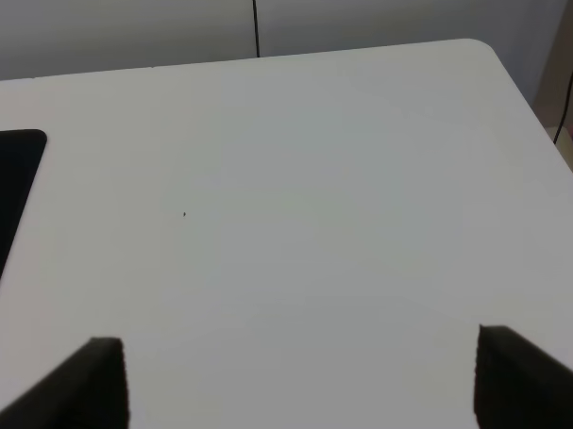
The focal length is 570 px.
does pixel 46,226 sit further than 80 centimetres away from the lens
no
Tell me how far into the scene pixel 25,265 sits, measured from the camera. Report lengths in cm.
46.9
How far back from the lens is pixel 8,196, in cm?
52.4
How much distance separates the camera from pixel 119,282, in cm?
45.7
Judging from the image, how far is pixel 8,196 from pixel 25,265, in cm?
8.9
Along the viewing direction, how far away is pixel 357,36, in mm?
766
